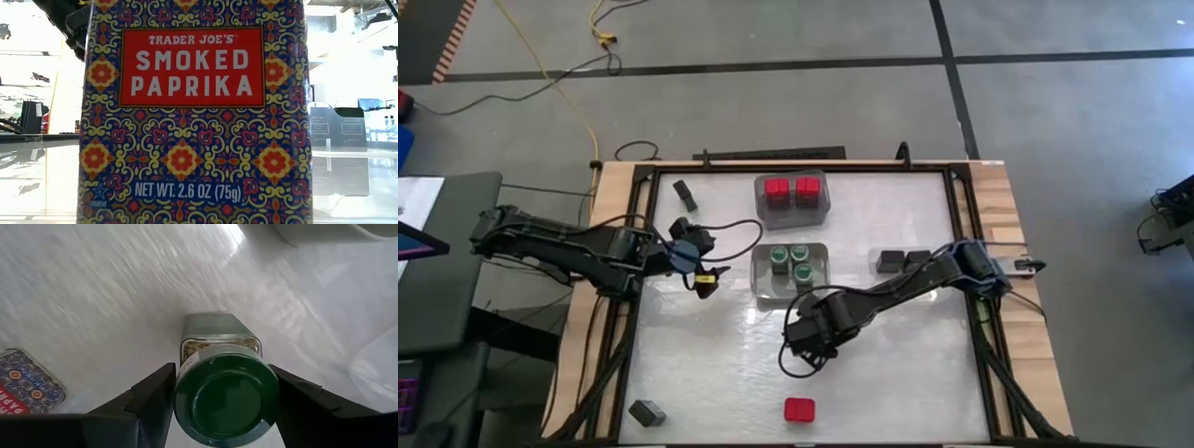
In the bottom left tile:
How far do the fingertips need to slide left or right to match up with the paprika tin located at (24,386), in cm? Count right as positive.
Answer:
-15.6
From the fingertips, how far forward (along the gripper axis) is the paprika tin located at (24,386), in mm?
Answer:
45
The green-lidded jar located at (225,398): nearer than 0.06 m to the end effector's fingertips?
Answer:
yes
